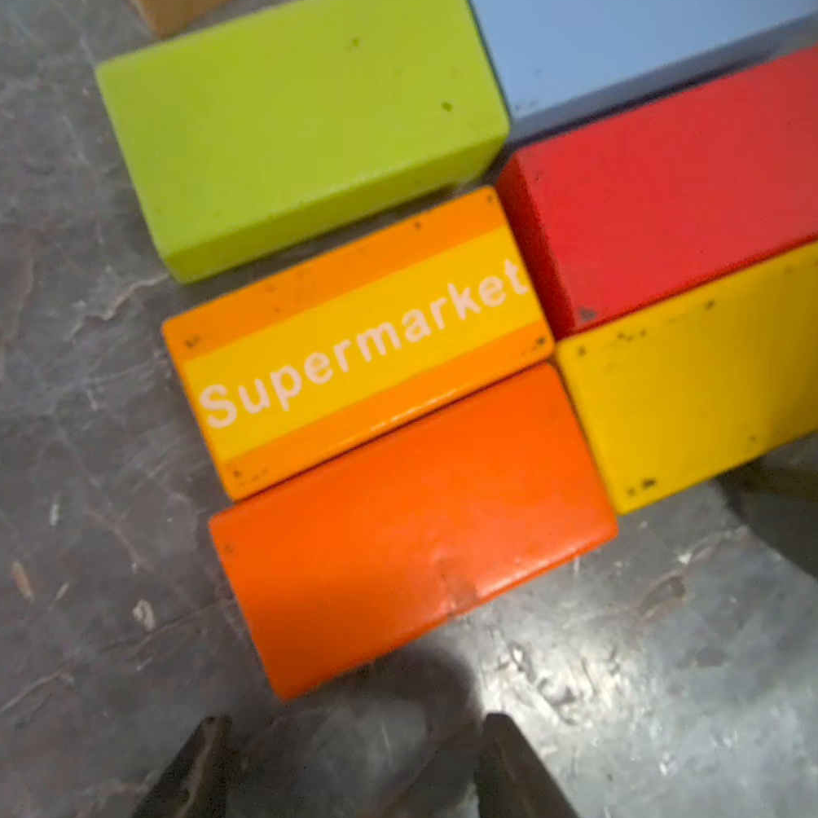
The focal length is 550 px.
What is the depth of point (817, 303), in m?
0.09
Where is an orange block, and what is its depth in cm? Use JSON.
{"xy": [408, 525], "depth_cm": 8.7}
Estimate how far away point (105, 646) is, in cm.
9.6
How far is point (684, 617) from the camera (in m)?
0.10
